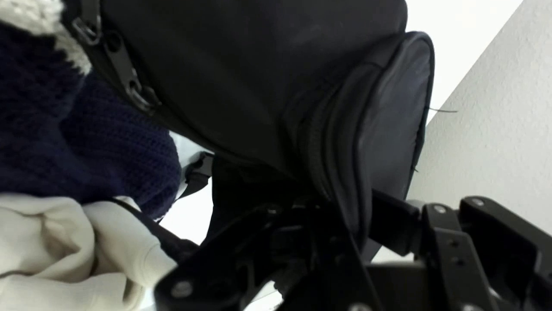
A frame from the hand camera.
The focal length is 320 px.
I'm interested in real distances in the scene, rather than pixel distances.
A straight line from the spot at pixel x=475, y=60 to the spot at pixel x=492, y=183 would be 328 millimetres long.
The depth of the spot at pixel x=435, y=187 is 917 millimetres.
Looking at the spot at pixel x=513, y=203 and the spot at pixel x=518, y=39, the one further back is the spot at pixel x=513, y=203.
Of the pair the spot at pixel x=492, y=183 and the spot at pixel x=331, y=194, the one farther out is the spot at pixel x=492, y=183.
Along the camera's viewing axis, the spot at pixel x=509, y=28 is 665 millimetres out.
